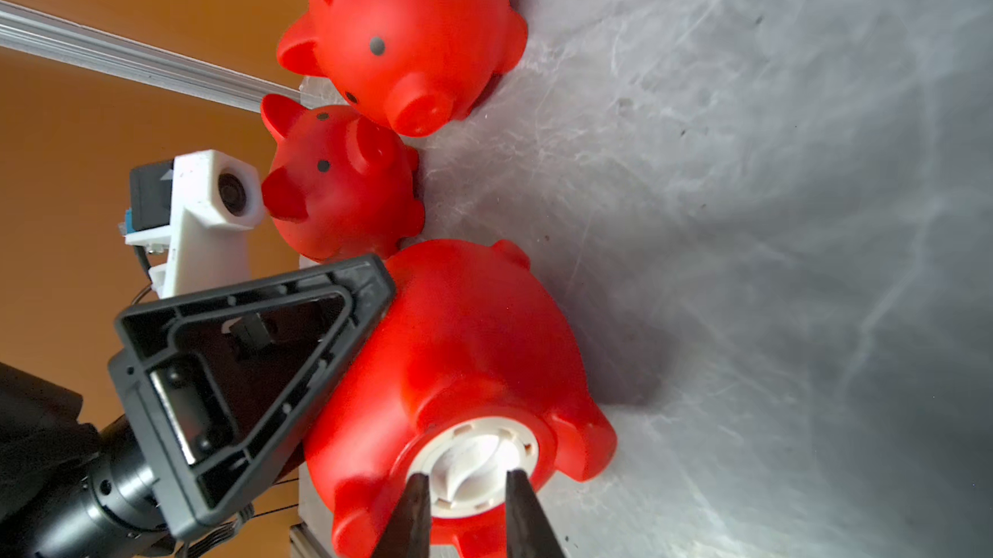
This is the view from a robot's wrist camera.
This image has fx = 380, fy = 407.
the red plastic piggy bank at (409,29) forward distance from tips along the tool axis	0.132 meters
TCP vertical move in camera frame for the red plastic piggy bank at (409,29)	Up
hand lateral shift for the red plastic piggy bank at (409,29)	0.027 meters left
